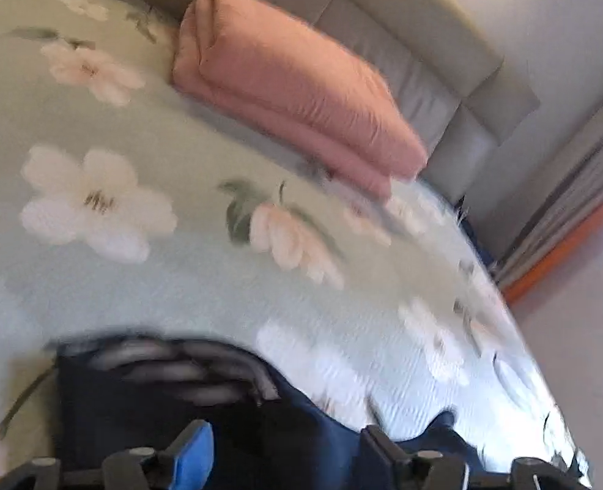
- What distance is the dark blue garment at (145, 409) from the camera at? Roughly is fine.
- 30 cm
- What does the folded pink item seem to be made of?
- Soft fabric
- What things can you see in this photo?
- I can see a bed with a floral cover, a folded pink quilt, a padded grey headboard, a dark piece of cloth, a curtain and the gripper's fingers.
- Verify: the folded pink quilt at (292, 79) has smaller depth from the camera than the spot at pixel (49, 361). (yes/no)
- No
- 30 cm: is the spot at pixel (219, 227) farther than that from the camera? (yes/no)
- Yes
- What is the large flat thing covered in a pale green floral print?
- It is a bed with a flower-patterned cover.
